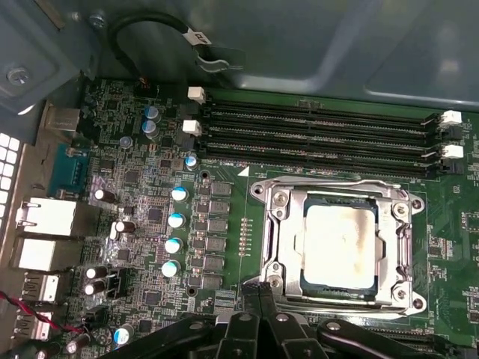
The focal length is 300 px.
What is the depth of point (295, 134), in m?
0.18
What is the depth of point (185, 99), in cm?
18.5
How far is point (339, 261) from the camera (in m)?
0.16
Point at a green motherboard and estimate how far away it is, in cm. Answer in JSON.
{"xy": [142, 173], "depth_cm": 17.6}
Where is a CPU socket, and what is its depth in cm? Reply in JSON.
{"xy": [337, 257], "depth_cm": 16.1}
